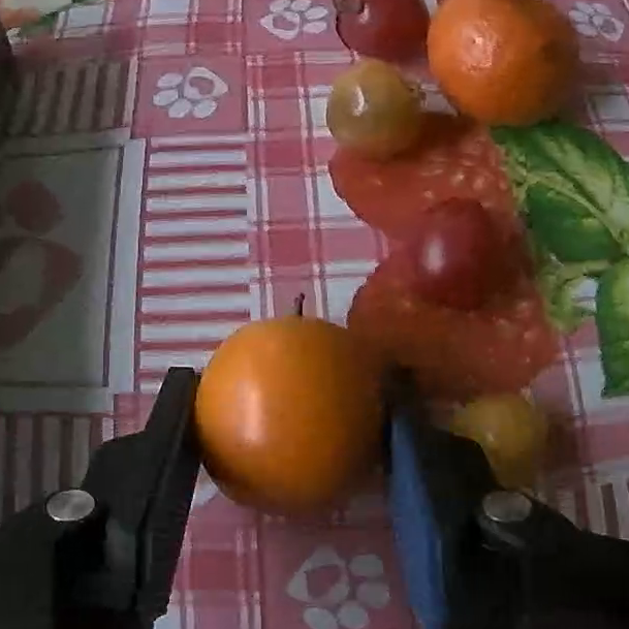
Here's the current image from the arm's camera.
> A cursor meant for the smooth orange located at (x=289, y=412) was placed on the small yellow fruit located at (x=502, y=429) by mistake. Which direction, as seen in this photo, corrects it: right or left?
left
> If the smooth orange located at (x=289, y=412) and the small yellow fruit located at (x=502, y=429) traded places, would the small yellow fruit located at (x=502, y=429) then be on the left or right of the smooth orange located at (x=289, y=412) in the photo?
left
